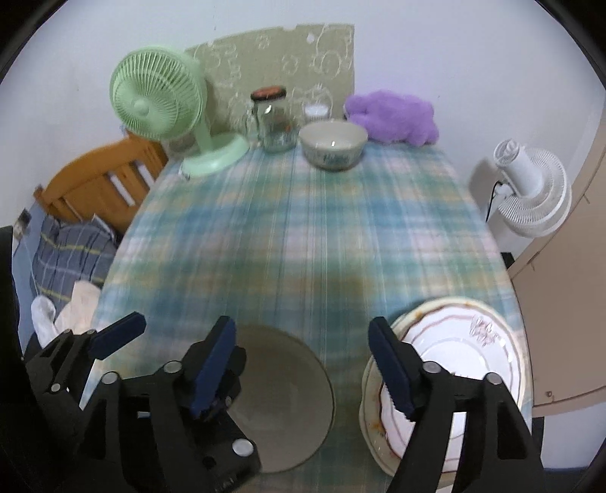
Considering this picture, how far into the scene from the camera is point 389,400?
167 mm

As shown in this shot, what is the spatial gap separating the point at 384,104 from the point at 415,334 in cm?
46.7

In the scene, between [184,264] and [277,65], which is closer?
[184,264]

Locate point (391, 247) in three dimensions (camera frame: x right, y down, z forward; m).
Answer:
(0.127, -0.017, 0.313)

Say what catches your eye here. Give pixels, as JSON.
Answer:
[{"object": "white fan", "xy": [530, 190]}]

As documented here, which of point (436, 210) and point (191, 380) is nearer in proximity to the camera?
point (191, 380)

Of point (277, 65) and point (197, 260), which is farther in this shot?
point (277, 65)

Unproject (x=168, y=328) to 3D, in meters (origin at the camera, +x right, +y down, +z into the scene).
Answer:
(-0.184, 0.095, 0.276)

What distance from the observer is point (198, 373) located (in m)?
0.07

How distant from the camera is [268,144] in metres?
0.44

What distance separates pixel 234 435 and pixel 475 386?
0.09 metres

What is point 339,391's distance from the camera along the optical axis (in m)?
0.22

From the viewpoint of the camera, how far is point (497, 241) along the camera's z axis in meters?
0.89

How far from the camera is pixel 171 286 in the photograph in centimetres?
31.2

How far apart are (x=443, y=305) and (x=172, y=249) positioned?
0.40 m

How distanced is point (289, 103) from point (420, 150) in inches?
13.08

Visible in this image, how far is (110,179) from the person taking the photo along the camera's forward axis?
24.47 inches

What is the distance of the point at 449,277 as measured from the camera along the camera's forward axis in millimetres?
278
